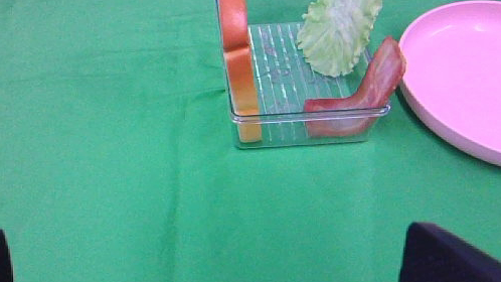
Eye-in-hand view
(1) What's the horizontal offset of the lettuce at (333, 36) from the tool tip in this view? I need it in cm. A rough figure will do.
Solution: Roughly 13 centimetres to the right.
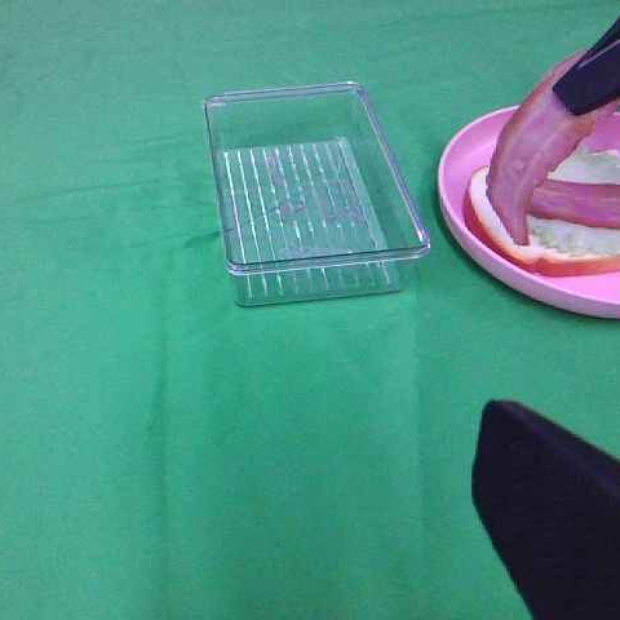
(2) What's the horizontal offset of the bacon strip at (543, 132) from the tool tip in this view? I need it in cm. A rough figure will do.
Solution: Roughly 20 centimetres to the right.
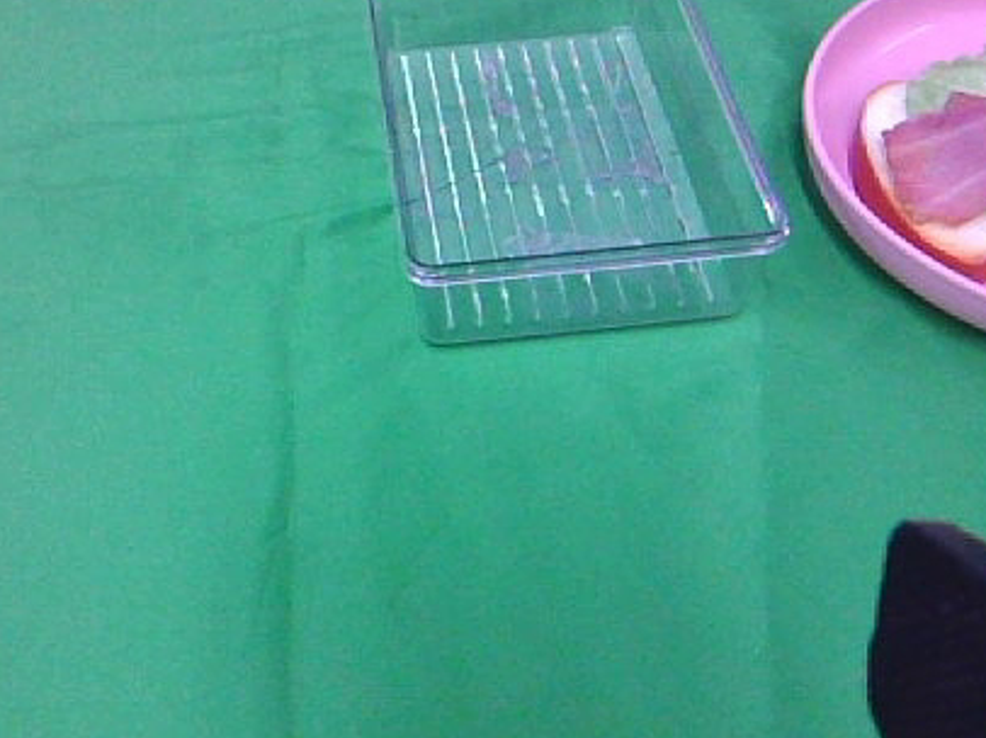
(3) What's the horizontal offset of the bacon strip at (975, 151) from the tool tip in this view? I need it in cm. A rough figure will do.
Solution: Roughly 22 centimetres to the right.
